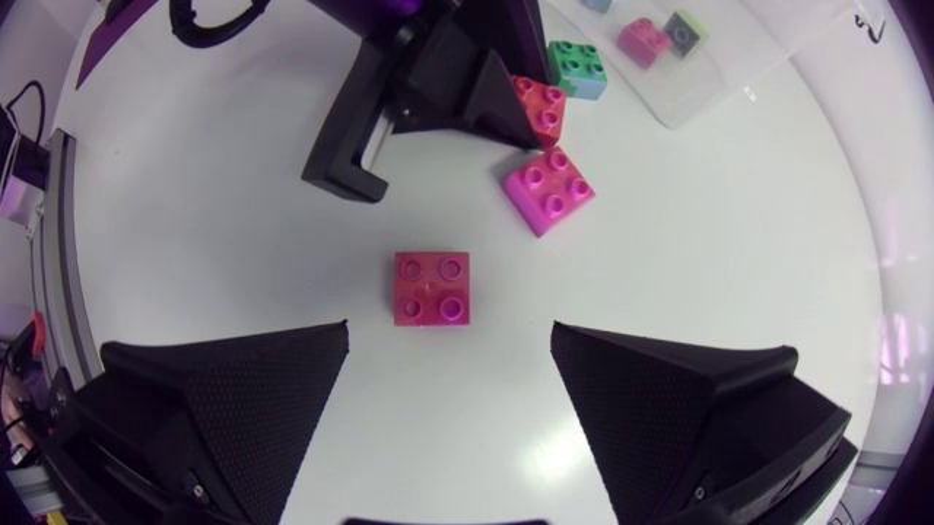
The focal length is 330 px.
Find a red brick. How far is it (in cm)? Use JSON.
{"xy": [432, 286], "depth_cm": 13.7}
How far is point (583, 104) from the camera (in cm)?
18.2
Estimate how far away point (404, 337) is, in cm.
15.1
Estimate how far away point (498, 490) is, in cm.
13.6
